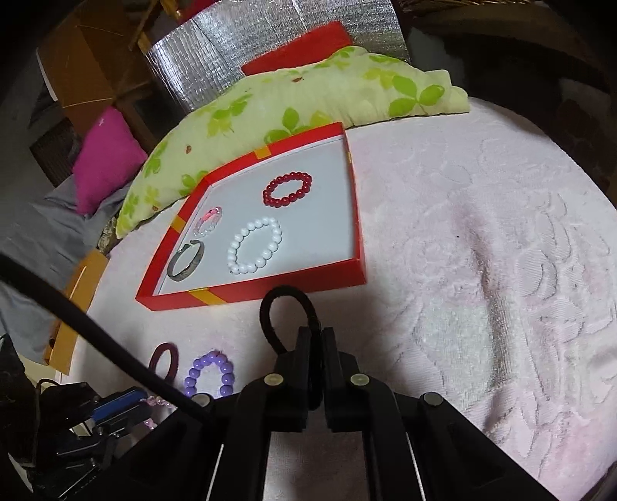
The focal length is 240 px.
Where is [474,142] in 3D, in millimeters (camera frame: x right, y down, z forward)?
(223, -179, 235)

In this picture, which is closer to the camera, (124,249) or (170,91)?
(124,249)

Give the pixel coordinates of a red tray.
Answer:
(268, 284)

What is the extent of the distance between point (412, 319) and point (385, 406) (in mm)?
90

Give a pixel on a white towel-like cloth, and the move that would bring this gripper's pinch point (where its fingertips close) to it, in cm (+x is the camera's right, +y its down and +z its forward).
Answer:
(482,270), offset (12.4, -3.7, 1.3)

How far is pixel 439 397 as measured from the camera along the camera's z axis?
2.61 inches

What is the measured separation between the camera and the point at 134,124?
615 millimetres

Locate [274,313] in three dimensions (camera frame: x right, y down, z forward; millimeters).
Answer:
(-31, 33, 185)

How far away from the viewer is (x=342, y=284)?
0.566ft

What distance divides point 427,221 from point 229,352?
0.202 meters

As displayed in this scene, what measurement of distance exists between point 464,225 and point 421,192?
2.38 inches

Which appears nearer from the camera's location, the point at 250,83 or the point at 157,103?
the point at 250,83

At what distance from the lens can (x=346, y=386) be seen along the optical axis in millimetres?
78

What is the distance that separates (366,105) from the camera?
31.3 cm

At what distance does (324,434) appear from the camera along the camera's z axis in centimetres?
12.0

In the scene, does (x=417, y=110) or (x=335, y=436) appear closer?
(x=335, y=436)

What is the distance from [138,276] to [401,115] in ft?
1.731

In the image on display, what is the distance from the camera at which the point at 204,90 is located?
2.369 feet

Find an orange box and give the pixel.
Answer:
[87,283]

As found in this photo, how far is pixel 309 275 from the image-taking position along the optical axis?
0.539 feet

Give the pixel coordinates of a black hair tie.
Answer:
[287, 316]
